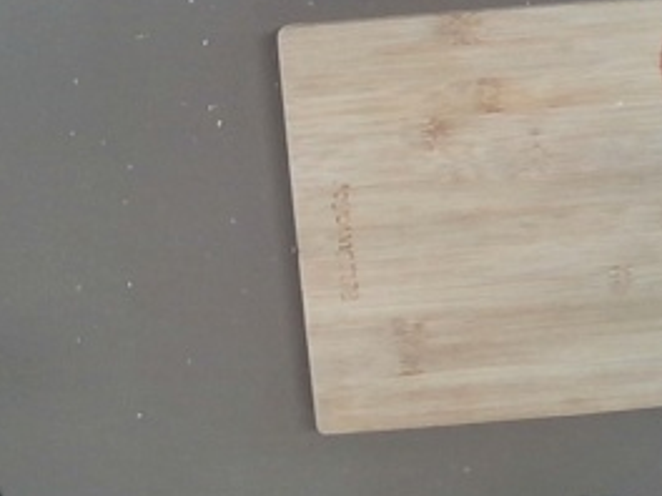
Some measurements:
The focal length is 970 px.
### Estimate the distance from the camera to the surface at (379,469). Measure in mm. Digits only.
604

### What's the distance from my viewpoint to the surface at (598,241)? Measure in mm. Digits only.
543

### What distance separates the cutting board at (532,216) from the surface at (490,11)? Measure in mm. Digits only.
117

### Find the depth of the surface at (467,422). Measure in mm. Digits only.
580

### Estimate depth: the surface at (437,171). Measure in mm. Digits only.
531

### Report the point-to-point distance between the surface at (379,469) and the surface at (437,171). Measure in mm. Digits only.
193

